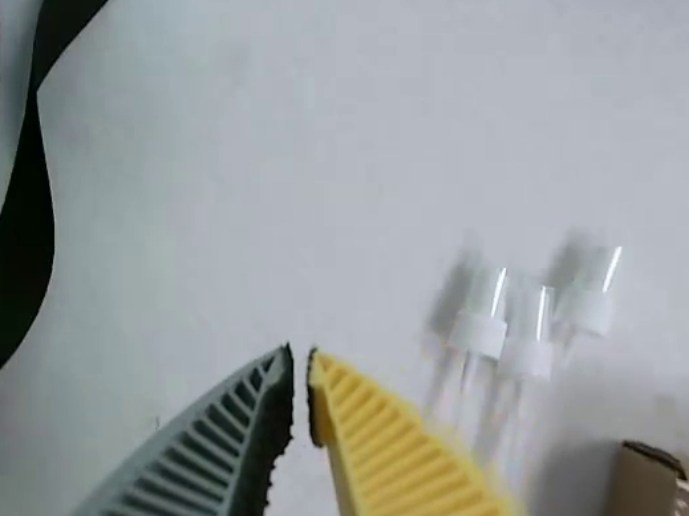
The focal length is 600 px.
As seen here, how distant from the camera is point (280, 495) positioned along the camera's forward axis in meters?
0.27

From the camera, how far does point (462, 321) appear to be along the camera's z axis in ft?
0.89

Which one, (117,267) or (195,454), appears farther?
(117,267)

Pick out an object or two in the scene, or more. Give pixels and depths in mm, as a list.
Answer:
- spray tops (529, 349): 270 mm
- cardboard box (651, 499): 238 mm

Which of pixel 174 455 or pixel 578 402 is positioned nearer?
pixel 174 455

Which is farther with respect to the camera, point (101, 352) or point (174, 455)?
point (101, 352)

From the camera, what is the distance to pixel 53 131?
0.936 ft

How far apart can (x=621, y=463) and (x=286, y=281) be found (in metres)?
0.17

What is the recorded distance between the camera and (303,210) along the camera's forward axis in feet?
0.91

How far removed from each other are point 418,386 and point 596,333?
0.08 metres

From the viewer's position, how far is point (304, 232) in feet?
0.91

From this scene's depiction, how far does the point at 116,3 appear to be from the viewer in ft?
0.96

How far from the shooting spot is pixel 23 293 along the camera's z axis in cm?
27.4

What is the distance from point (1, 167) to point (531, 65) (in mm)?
254

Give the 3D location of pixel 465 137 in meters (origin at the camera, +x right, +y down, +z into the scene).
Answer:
(0.056, -0.056, 0.282)

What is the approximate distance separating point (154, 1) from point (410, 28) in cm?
12.4

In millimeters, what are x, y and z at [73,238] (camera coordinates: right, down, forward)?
(-127, -9, 279)

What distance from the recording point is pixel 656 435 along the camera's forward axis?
26.6 cm
